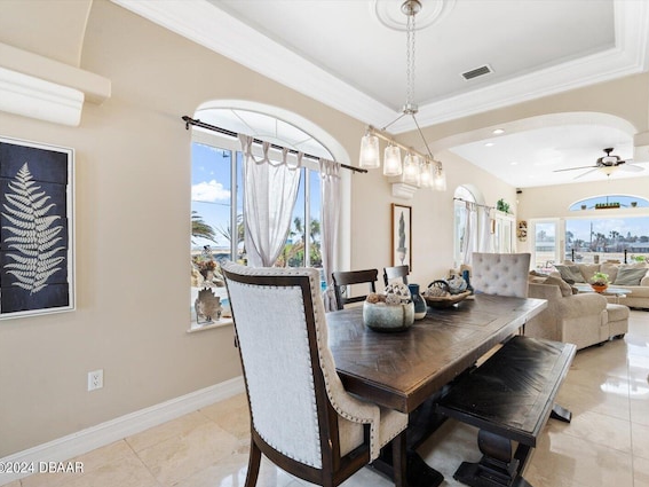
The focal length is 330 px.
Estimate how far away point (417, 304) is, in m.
2.035
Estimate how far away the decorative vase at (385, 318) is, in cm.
172.9
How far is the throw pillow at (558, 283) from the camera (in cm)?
368.0
